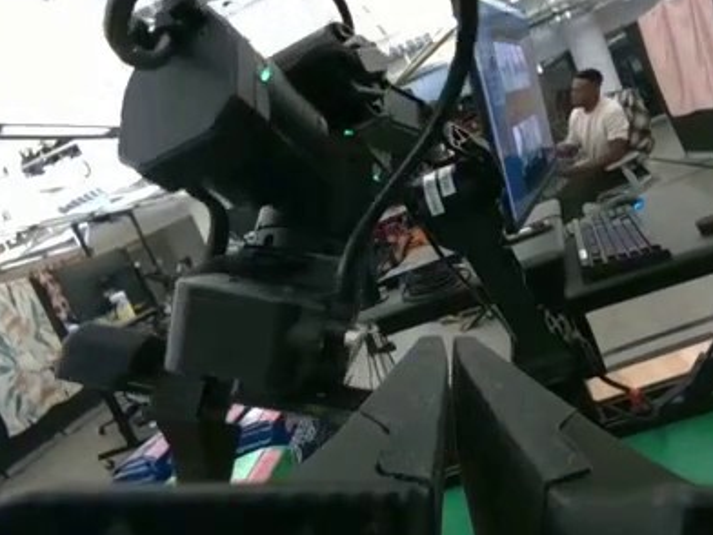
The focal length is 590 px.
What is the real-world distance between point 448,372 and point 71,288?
14.601 feet

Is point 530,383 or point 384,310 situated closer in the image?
point 530,383

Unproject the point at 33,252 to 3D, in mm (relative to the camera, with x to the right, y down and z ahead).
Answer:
(-2637, -129, 4981)

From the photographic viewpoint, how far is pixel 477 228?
1.812 feet

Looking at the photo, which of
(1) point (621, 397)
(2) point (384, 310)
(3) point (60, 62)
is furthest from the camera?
(3) point (60, 62)

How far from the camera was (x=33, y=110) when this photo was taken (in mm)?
4404

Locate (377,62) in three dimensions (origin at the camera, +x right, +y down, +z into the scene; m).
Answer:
(0.011, -0.107, 0.307)

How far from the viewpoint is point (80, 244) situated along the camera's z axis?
16.330 ft

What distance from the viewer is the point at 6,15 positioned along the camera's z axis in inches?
143.70

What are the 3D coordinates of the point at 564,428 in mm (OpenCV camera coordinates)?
(25, 19, 68)

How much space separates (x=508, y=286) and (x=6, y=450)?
18.013 ft

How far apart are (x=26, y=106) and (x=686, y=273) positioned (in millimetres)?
4611

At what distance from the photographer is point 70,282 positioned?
411.1 cm

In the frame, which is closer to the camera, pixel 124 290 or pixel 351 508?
pixel 351 508

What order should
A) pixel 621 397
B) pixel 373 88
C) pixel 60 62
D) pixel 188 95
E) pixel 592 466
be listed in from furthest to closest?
pixel 60 62, pixel 621 397, pixel 373 88, pixel 188 95, pixel 592 466

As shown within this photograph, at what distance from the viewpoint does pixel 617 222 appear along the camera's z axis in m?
1.282

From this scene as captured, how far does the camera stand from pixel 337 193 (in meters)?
0.272

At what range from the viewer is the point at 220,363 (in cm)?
22.3

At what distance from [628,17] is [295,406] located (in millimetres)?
5317

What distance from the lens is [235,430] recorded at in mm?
277

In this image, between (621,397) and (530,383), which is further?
(621,397)

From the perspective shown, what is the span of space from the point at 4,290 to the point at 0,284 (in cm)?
5.6

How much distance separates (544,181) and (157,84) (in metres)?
1.115
